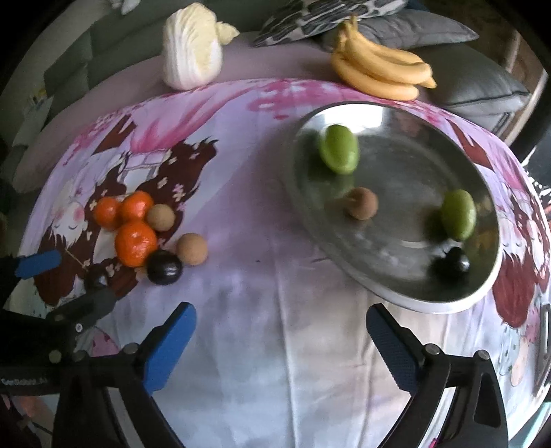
[INFO] 3D dist point x=373, y=186 to the metal tray at x=396, y=165 (cm): 5.1
[INFO] 3D dist point x=309, y=172 to point x=362, y=325 (cm): 13.7
[INFO] 3D dist point x=247, y=418 to point x=380, y=356 (cm): 10.7
[INFO] 3D dist point x=139, y=249 to point x=419, y=337 (cm): 23.7
[INFO] lens-to-metal tray at x=396, y=165 distance (cm): 19.6
[INFO] point x=309, y=172 vs point x=380, y=356 farther: point x=309, y=172
